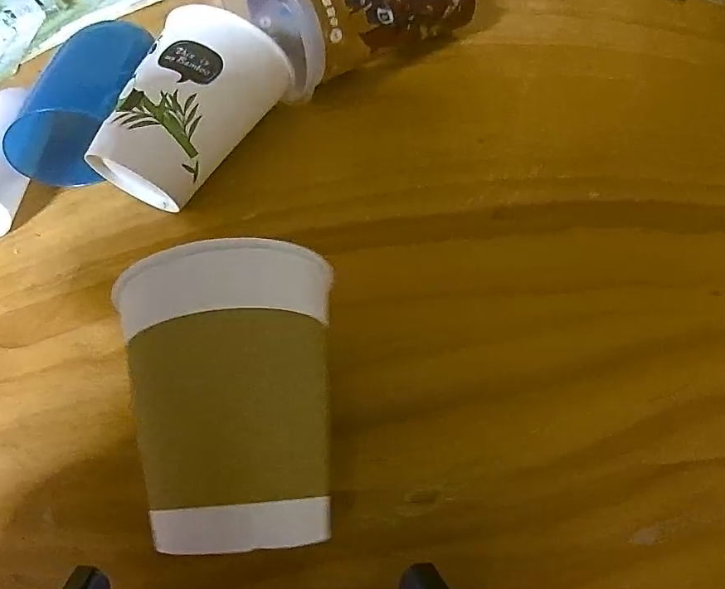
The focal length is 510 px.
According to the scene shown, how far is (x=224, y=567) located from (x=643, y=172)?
0.835ft

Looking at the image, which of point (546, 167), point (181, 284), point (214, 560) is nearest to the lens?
point (181, 284)

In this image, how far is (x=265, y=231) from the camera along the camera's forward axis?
222 millimetres

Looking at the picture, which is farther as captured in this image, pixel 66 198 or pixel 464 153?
pixel 66 198

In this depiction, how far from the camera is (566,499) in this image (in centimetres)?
15.7

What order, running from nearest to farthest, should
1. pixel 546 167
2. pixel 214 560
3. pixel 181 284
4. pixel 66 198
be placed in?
pixel 181 284 < pixel 214 560 < pixel 546 167 < pixel 66 198

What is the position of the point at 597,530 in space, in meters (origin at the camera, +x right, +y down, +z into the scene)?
(0.085, 0.073, 0.151)

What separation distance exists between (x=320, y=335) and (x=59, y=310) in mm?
150

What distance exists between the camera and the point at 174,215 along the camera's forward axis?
23.6cm

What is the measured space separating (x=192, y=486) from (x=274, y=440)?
0.085ft

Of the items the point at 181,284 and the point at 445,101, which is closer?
the point at 181,284

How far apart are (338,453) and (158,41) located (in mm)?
199

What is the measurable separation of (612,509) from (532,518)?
3.1 cm

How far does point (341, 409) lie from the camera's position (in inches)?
7.12

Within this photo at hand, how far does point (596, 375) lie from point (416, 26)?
0.184 metres

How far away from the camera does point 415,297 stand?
19.9 centimetres

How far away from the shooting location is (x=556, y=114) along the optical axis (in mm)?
240

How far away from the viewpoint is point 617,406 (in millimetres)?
171

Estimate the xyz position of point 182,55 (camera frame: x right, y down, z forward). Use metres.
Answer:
(-0.070, -0.109, 0.198)

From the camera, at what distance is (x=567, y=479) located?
160mm

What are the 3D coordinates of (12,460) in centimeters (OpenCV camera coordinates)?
(-16.0, 6.9, 18.6)

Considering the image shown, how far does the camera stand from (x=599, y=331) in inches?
7.27

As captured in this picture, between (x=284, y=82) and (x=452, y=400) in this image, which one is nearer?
(x=452, y=400)
